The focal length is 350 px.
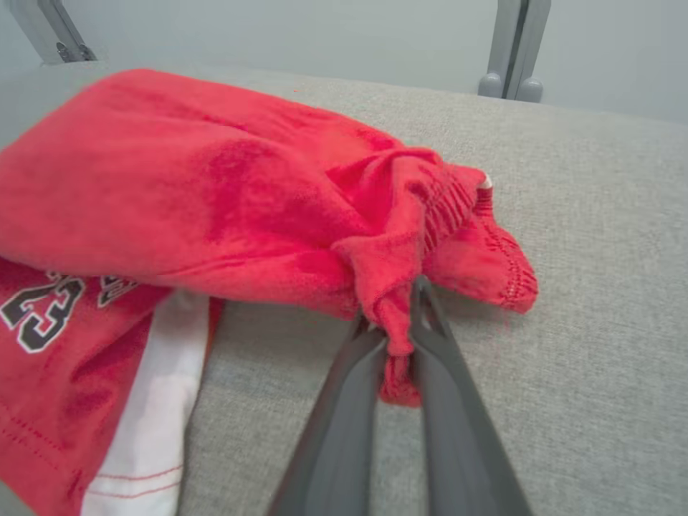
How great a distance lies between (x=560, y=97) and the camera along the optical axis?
581 mm

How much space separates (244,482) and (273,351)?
50 mm

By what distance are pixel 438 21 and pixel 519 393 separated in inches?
25.44

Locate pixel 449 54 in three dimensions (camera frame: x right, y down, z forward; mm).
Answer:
(189, -366, 611)

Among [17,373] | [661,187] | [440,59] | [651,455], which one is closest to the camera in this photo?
[651,455]

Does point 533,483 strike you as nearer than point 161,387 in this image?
Yes

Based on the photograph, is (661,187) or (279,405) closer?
(279,405)

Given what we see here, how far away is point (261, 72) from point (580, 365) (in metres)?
0.39

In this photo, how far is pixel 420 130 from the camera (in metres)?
0.26

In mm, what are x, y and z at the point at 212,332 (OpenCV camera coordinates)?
(-60, 34, 170)

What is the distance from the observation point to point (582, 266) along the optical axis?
0.17 m

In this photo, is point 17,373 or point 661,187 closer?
point 17,373

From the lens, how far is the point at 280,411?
0.479 feet

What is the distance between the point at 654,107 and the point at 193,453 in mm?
767

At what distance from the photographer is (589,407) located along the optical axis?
5.02 inches

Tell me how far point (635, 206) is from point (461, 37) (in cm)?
52.8

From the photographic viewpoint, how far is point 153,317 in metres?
0.16

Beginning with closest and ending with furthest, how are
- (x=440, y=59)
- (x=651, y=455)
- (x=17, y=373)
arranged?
(x=651, y=455) → (x=17, y=373) → (x=440, y=59)

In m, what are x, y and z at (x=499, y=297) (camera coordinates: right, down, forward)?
(0.062, 0.016, 0.135)

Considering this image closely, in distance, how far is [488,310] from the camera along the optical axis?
0.518 feet

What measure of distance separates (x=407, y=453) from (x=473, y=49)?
667 mm

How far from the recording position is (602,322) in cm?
14.7

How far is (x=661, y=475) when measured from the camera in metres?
0.11
